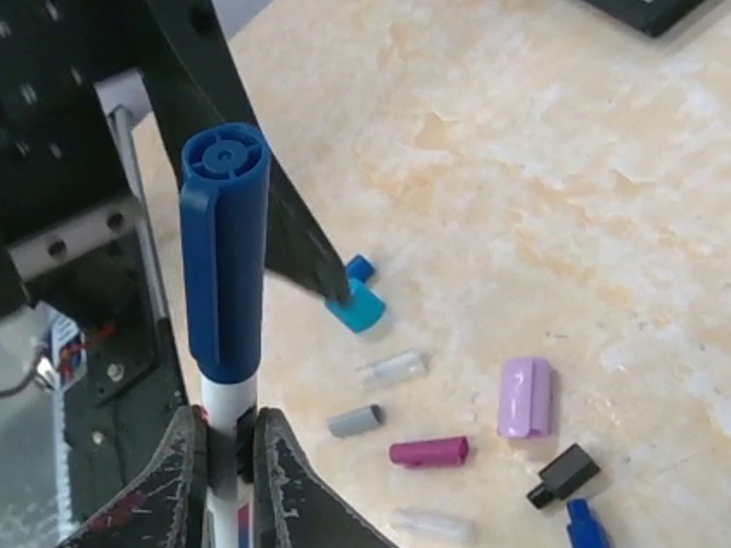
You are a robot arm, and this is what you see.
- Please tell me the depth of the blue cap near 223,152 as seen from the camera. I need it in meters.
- 0.102 m
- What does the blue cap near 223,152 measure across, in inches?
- 0.5 in
